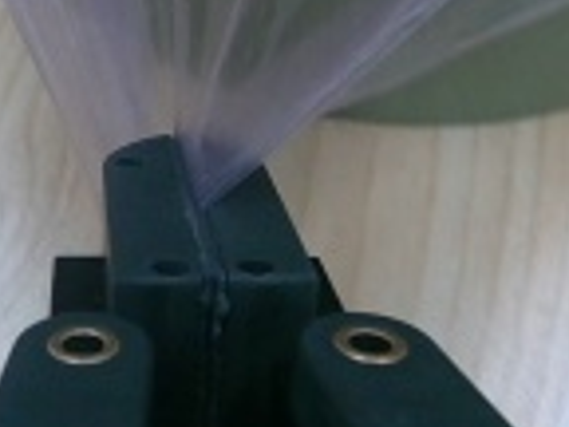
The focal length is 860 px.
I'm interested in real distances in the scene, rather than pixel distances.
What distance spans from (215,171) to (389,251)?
0.176 ft

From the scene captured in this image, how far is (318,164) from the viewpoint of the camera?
0.515ft

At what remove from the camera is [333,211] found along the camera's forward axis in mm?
152

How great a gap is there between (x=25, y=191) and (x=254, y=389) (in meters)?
0.08

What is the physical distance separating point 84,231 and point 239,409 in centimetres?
6.8

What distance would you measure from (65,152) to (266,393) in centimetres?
8.2

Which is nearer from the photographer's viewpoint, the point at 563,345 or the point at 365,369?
the point at 365,369

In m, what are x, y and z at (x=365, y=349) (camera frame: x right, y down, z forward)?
(0.007, 0.012, 0.081)

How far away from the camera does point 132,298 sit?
0.08 metres

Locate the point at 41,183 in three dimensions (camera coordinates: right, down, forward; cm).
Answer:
(-4.4, -0.5, 14.9)

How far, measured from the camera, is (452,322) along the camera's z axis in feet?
0.47

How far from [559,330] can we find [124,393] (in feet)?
0.31

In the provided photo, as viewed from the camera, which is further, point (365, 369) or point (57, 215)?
point (57, 215)

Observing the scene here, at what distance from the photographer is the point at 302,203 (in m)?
0.15

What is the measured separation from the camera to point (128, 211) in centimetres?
9.2

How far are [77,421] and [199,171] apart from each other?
44mm

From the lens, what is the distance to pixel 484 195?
0.16 m

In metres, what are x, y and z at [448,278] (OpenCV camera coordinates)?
(0.026, 0.011, 0.147)

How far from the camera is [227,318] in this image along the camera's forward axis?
8.3 cm

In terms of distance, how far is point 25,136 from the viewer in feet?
0.51
